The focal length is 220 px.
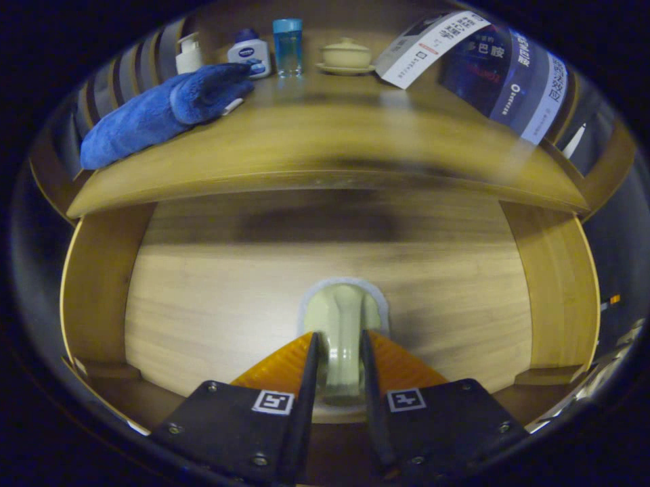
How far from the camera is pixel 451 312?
16.7cm

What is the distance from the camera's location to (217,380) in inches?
5.55

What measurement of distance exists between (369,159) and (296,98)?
0.416ft

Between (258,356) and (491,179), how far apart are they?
229 millimetres

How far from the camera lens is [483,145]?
0.128 metres

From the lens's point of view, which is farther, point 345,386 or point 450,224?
point 450,224

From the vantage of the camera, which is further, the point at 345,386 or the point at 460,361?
the point at 460,361

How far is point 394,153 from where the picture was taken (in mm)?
113

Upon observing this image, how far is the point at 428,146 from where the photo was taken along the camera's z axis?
0.392 feet

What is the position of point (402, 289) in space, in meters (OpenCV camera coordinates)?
(0.067, 0.045, 0.180)

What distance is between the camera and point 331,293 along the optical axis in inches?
6.09

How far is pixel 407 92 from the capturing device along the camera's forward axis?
18.4cm

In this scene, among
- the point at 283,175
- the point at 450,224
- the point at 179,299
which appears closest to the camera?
the point at 283,175

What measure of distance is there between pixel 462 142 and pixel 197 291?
0.268 metres

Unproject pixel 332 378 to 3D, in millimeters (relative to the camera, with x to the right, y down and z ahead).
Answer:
(3, 97, 115)

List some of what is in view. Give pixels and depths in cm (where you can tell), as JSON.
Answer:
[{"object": "wooden counter", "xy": [336, 145], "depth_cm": 11.6}, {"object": "rolled blue towel", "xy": [164, 111]}]

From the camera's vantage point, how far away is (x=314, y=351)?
0.112m

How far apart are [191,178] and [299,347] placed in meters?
0.129
